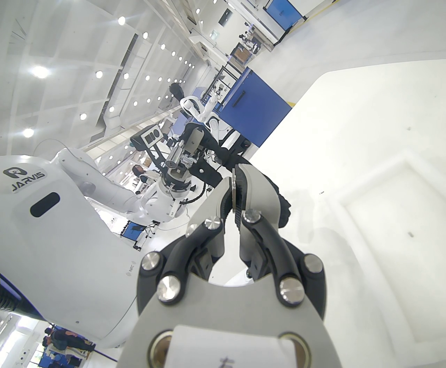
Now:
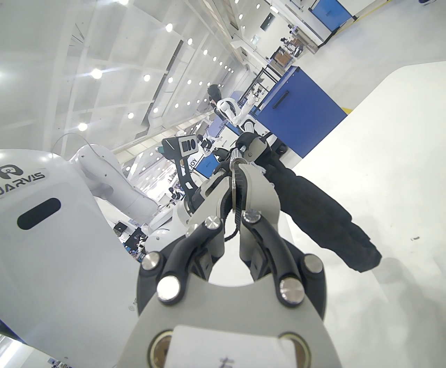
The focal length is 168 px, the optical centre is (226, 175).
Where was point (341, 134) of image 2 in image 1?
[283, 127]
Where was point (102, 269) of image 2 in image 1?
[102, 248]
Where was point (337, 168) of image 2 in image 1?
[280, 153]
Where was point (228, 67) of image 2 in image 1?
[188, 62]
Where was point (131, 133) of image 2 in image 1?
[85, 136]
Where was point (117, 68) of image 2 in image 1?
[66, 65]
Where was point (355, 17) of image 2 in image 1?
[305, 17]
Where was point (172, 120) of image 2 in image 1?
[132, 119]
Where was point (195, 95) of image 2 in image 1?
[156, 92]
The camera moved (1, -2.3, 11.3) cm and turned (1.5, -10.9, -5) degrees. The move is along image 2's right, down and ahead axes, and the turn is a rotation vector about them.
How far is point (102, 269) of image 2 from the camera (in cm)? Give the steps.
Match in image 1: (102, 248)
Lens distortion: too large to triangulate
Estimated depth ≈ 30.4 cm
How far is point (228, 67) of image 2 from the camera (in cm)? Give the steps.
Match in image 1: (188, 62)
Lens distortion: small
Without the rotation = (188, 62) rotated by (-1.5, 10.9, 5) degrees = (230, 69)
Shift in x = 230 − 228 = 2 px, too small to triangulate
Estimated depth ≈ 587.4 cm
